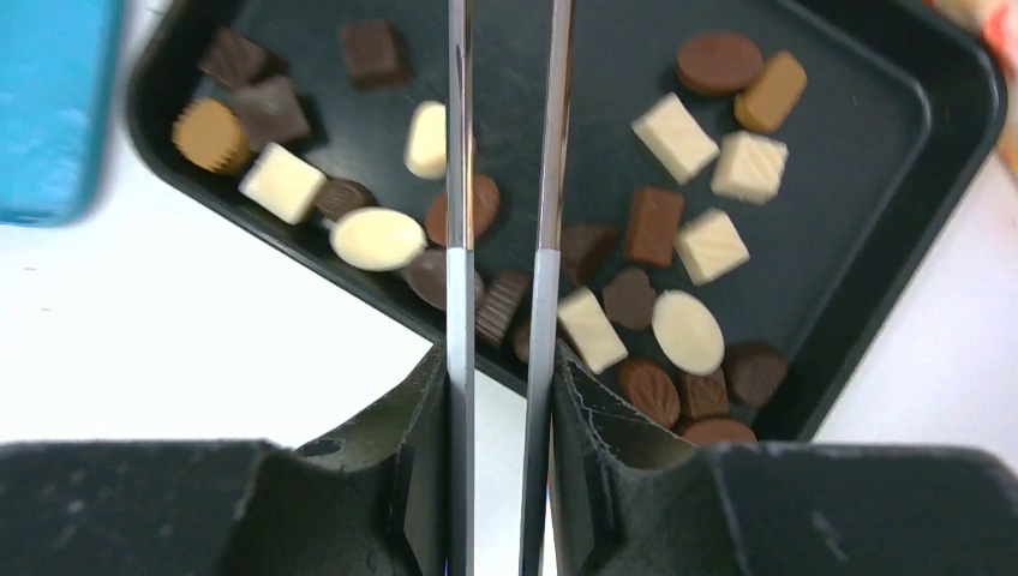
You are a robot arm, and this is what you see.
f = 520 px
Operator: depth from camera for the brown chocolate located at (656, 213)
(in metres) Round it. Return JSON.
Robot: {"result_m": 0.24}
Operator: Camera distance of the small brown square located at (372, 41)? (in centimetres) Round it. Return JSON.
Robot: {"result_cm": 23}
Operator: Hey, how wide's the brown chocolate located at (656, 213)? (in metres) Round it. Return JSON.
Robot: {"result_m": 0.02}
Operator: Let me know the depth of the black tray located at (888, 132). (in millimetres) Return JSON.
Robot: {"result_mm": 251}
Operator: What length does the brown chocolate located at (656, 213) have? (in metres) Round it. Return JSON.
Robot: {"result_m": 0.03}
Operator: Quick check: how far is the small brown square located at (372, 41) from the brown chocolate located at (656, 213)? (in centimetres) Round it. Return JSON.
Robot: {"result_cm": 15}
